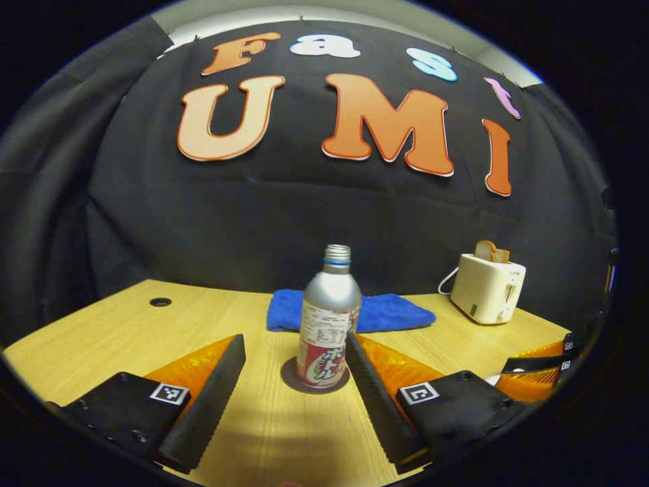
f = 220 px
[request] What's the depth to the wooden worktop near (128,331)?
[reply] About 205 mm
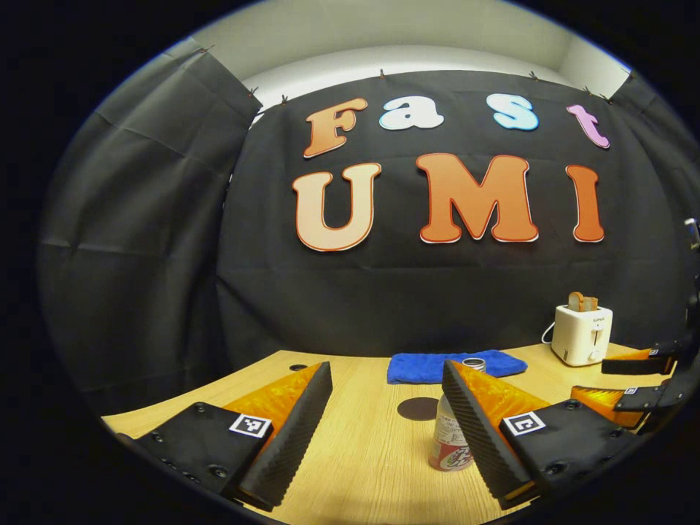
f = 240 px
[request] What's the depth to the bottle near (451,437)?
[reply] About 149 mm
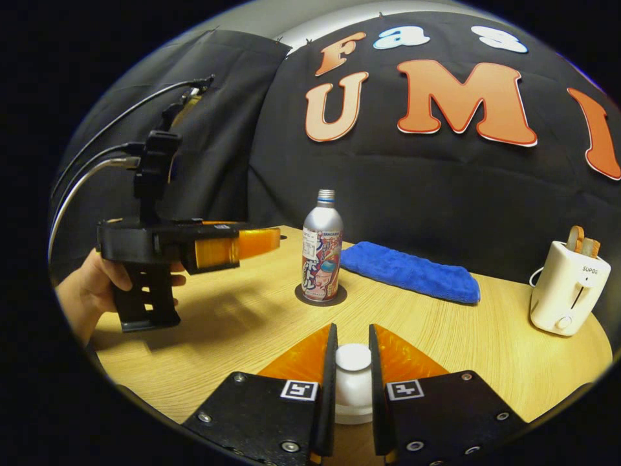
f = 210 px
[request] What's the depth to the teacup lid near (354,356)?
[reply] About 103 mm
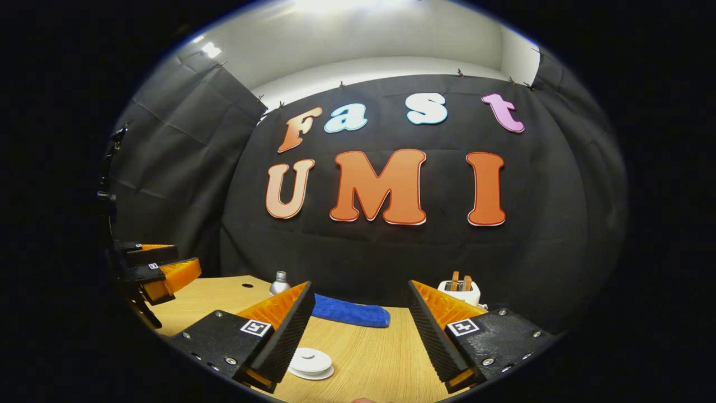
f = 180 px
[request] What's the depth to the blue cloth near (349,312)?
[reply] About 500 mm
